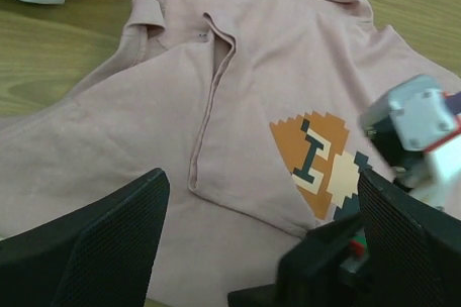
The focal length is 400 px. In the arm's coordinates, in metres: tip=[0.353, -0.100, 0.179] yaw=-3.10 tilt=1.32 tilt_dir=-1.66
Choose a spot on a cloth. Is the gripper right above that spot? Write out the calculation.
Cloth: at (249, 65)
Where the gripper would land: (169, 236)
Offset right in the picture ≈ 0.056 m
Offset up in the picture ≈ 0.156 m
Picture right, in the arm's axes = (cos(yaw), sin(yaw)) = (cos(-3.10), sin(-3.10)) = (-0.999, -0.042)
Picture up, in the arm's axes = (-sin(yaw), cos(yaw)) = (0.042, -0.999)
Move = offset right × picture right + offset up × picture up = 0.056 × (-0.999, -0.042) + 0.156 × (0.042, -0.999) = (-0.049, -0.158) m
Goal = tip + move = (0.353, -0.100) + (-0.049, -0.158) = (0.304, -0.258) m
Length of the move = √((-0.049)² + (-0.158)²) = 0.165 m
Lined up (within 0.02 m)? 0.165 ≥ 0.02, so no
